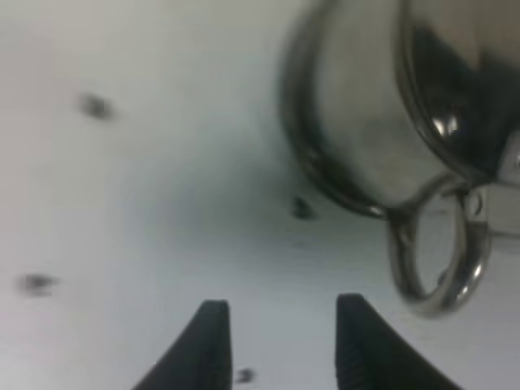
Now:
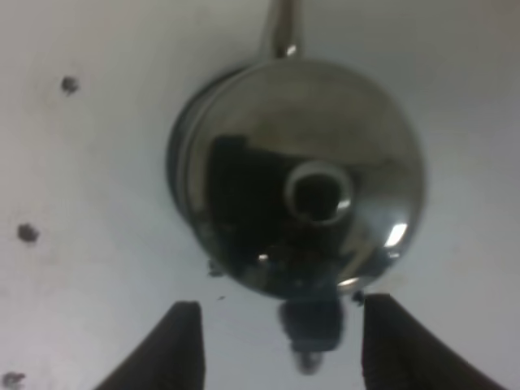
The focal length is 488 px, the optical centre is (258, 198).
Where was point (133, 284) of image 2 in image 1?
[192, 208]
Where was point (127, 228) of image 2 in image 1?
[203, 141]
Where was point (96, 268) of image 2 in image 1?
[154, 177]
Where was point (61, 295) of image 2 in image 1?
[104, 198]
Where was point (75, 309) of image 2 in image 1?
[117, 219]
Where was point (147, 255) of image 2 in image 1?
[216, 178]
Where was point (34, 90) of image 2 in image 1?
out of view
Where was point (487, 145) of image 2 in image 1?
out of view
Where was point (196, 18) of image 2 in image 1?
out of view
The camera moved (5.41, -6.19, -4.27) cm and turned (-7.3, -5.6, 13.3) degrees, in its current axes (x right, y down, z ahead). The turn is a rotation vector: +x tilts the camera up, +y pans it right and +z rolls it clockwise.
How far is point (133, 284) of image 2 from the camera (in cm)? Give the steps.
In image 1: (192, 208)
Lens distortion: small
Without the rotation = (192, 208) rotated by (7.3, 5.6, -13.3) degrees = (236, 156)
Shift in y = 156 - 284 = -128 px
Pixels from centre = 156 - 198 = -42 px
Depth = (focal length * move down - pixels from centre * move ahead) / shift = (488 * (-6.19) - (-42) * (-4.27)) / (-128) = (-3020.72 - 179.34) / (-128) = -3200.06 / (-128) = 25.0 cm
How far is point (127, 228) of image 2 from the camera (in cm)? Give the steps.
In image 1: (203, 141)
Lens distortion: small
Without the rotation = (203, 141) rotated by (7.3, 5.6, -13.3) degrees = (231, 87)
Shift in y = 87 - 228 = -141 px
Pixels from centre = 87 - 198 = -111 px
Depth = (focal length * move down - pixels from centre * move ahead) / shift = (488 * (-6.19) - (-111) * (-4.27)) / (-141) = (-3020.72 - 473.97) / (-141) = -3494.69 / (-141) = 24.8 cm
